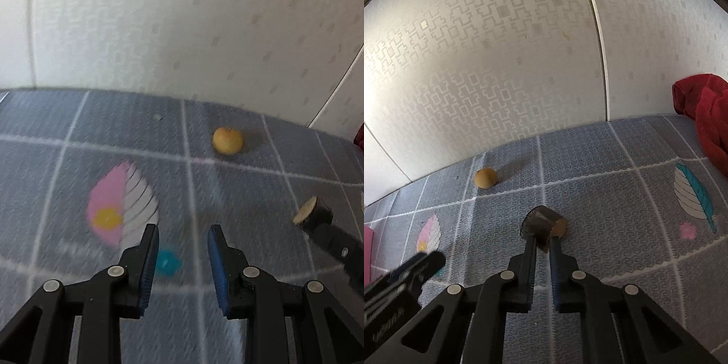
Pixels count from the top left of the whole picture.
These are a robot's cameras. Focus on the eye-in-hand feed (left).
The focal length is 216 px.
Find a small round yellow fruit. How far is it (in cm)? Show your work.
Position in the image: (227, 140)
Opposite edges: (211, 139), (244, 143)
Size in pixels = √((244 - 211)² + (143 - 139)²) = 33 px
Real size ≈ 3.0 cm
Depth = focal length · real size / size in pixels = 216 · 3.0 / 33 = 19.6 cm
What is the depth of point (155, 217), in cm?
14.7
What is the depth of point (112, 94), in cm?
21.6
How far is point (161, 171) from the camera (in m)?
0.172
